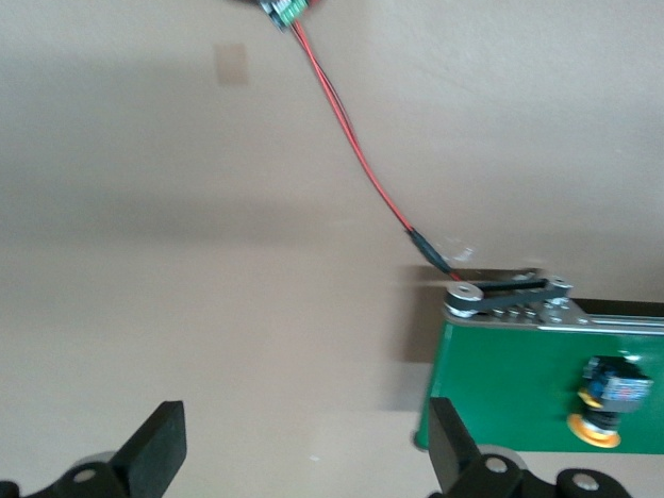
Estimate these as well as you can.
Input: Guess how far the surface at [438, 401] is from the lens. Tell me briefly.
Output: Roughly 14.3 cm.
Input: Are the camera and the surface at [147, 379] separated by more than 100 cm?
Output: No
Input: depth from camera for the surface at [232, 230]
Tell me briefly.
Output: I'd estimate 36.8 cm.
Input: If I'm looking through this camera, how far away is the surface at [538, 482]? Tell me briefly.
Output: Close to 10.5 cm.
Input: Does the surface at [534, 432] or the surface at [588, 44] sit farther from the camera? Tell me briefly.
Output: That's the surface at [534, 432].
